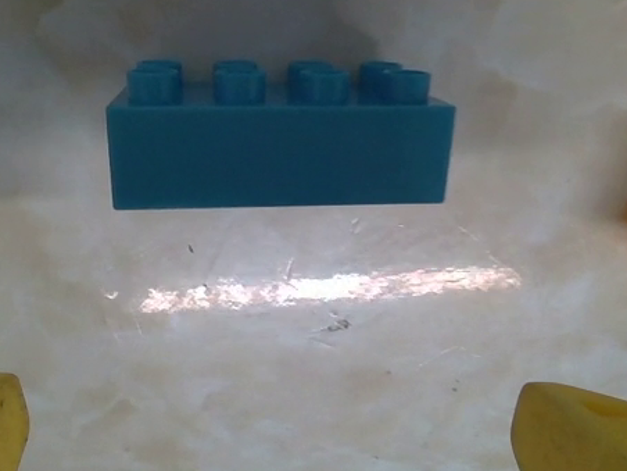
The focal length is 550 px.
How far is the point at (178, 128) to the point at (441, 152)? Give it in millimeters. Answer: approx. 49mm
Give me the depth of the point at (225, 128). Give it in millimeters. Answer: approx. 94mm
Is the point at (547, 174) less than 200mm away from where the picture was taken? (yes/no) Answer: yes
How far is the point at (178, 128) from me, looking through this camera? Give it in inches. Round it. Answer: approx. 4in
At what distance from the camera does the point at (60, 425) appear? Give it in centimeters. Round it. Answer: approx. 15cm
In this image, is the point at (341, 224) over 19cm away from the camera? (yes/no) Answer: no
